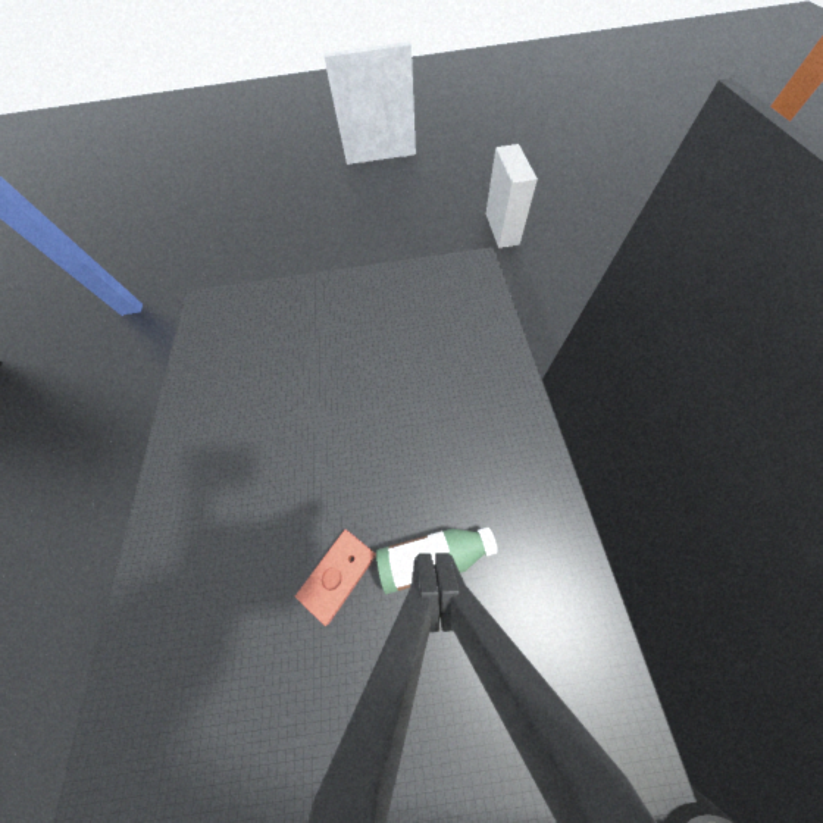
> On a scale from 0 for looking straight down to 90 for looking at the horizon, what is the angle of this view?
26°
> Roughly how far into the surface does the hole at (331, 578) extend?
0.01 meters
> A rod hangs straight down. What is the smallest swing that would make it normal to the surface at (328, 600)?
0°
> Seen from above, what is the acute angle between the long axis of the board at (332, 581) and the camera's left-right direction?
54°
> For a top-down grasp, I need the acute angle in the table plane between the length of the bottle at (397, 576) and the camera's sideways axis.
14°
